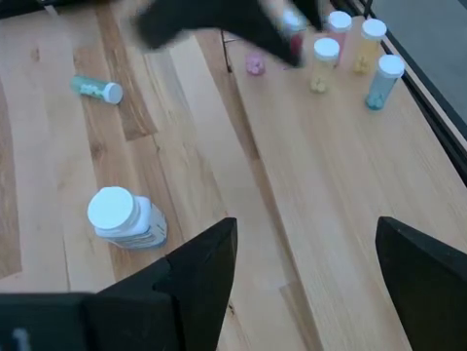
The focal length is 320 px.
Which of the two gets the larger horizontal pixel coordinate, the small teal bottle located at (390,64) or the white bottle located at (126,219)? The small teal bottle.
To bring the white bottle located at (126,219) horizontally closer to the small teal bottle located at (390,64), is moving it leftward in the image the wrong way? Yes.
